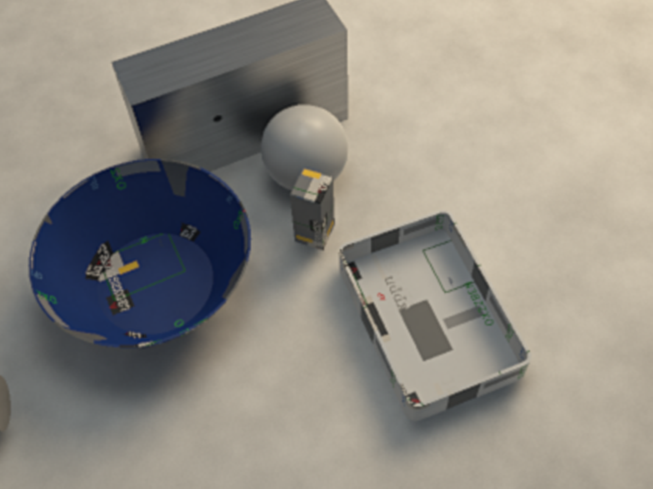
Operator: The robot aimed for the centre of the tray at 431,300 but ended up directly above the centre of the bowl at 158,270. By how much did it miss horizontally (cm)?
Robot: 16.9
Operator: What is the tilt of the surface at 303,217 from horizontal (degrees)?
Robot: 90
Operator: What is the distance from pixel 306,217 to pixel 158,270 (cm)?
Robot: 10.0
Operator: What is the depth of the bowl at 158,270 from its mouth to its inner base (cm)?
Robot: 4.3
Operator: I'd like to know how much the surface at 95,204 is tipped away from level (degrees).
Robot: 59
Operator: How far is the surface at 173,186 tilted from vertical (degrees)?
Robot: 31
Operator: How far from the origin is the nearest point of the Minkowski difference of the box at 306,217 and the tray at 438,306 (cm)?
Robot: 1.5
